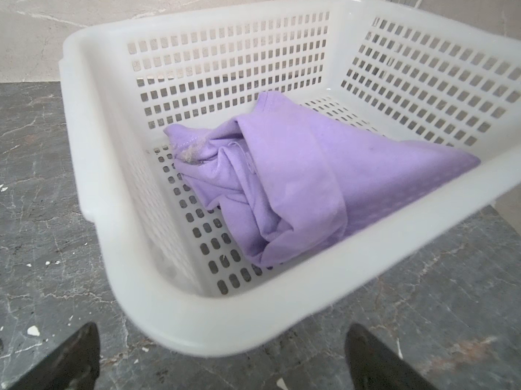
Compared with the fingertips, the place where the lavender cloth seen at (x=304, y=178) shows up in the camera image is higher.
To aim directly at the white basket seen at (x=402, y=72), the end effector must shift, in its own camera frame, up.
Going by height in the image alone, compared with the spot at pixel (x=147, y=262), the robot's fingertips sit lower.
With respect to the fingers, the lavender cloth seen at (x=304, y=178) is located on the right.
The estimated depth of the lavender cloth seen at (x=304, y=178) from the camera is 6 inches.
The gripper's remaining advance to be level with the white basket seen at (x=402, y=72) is 10 inches.
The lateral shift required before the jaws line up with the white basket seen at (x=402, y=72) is 8 inches to the right.
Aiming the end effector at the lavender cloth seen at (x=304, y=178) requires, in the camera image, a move up.
